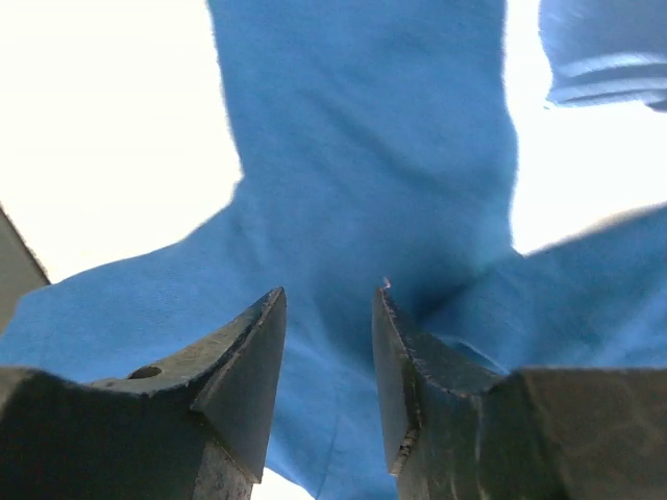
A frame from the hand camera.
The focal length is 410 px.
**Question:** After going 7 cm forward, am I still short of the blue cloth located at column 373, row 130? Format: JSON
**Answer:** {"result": false}

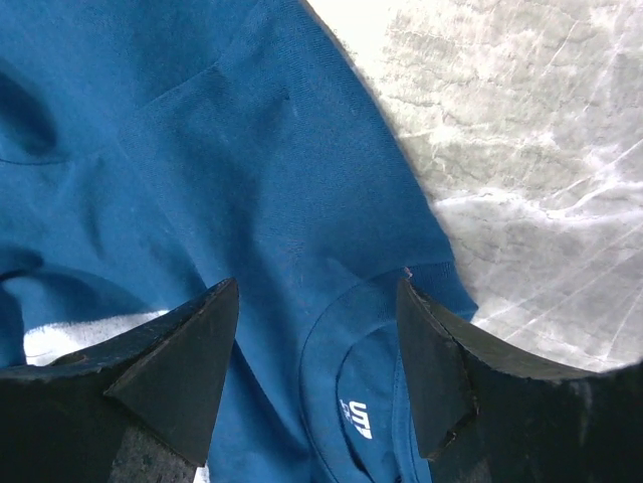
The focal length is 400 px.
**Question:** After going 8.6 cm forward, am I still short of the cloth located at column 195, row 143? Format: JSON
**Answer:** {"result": false}

